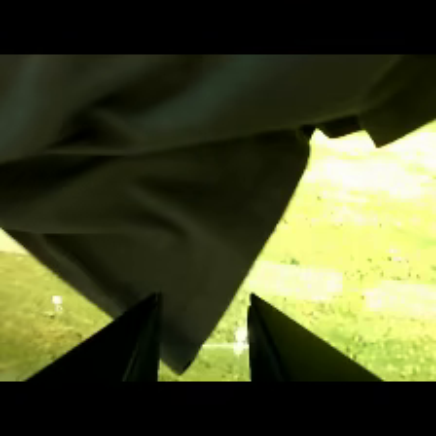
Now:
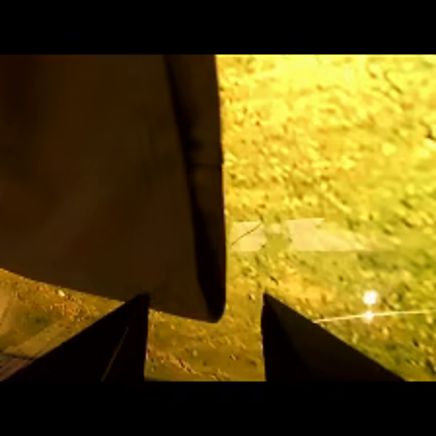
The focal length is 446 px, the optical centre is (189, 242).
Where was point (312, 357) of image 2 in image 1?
on the gripper
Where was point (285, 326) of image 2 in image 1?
on the gripper
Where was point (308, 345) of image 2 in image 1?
on the gripper
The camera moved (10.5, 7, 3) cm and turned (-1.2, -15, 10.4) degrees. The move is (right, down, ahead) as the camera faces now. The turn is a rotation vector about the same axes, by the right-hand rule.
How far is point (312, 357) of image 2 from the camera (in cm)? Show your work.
In image 1: it moves with the camera, so can't triangulate
Depth ≈ 11.5 cm
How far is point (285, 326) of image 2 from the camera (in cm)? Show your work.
In image 1: it moves with the camera, so can't triangulate
Depth ≈ 13.6 cm
